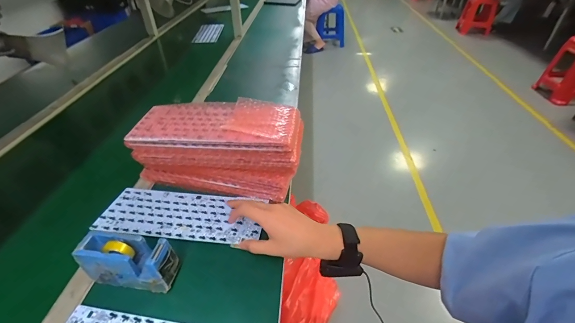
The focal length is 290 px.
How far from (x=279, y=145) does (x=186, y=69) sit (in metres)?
1.682

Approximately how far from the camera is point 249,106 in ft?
1.928

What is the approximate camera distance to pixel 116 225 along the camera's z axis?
1.747 ft

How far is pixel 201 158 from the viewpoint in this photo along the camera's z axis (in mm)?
551

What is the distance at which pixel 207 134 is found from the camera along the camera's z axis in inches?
21.23

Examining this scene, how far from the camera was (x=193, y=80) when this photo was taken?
2.019 meters

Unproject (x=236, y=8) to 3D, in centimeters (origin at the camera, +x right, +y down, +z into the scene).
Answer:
(-23.3, -69.7, 131.6)

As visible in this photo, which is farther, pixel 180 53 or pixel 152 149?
pixel 180 53

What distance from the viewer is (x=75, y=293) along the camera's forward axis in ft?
1.462

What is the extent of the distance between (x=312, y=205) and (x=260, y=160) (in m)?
0.907

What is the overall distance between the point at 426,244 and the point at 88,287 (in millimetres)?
535

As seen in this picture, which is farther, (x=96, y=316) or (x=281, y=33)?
(x=281, y=33)

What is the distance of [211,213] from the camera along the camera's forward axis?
56.2cm

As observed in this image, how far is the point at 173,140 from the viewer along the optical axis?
1.744 ft

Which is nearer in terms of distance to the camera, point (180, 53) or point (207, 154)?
point (207, 154)

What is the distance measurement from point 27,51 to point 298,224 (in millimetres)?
1111

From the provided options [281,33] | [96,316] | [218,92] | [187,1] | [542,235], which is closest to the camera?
[542,235]

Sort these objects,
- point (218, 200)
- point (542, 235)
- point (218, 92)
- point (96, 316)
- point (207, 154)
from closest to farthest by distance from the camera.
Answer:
point (542, 235) → point (96, 316) → point (207, 154) → point (218, 200) → point (218, 92)

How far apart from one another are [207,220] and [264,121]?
0.717 ft

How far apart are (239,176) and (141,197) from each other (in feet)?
0.692

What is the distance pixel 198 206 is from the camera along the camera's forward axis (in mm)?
579

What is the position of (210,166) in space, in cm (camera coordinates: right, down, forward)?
(-15.3, 0.9, 57.3)

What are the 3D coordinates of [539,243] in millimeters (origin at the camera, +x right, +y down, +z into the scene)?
(217, 71, 249)
